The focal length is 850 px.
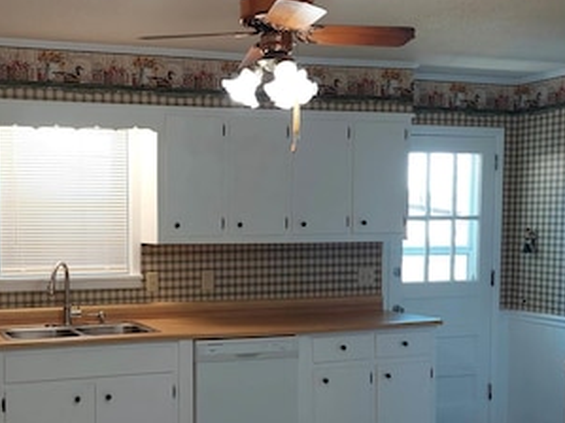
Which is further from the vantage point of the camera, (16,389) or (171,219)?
(171,219)

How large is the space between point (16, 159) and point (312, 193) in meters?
1.75

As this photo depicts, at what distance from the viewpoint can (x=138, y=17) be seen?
4062 mm

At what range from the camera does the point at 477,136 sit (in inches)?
237

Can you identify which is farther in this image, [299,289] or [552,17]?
[299,289]

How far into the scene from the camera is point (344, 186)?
207 inches

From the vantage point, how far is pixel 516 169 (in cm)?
613

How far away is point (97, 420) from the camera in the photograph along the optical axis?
418 cm

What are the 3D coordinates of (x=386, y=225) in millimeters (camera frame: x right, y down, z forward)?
(629, 94, 5384)

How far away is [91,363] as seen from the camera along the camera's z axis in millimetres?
4167

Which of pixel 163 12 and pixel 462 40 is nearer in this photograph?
pixel 163 12

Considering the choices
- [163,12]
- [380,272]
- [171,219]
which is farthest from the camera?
[380,272]

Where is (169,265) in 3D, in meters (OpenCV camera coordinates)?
(-0.67, 0.32, 5.00)

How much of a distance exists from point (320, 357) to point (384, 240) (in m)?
1.10

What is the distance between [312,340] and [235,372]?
1.63 feet

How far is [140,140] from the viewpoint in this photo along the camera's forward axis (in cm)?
494

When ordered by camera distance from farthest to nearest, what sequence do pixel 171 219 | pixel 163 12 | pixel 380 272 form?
1. pixel 380 272
2. pixel 171 219
3. pixel 163 12

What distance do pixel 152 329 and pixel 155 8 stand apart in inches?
67.2

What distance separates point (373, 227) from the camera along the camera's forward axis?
210 inches

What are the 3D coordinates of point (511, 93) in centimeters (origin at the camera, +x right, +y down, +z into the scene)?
(154, -80, 616)

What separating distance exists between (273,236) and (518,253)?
196cm

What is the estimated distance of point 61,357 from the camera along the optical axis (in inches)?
161

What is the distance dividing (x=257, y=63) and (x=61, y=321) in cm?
223
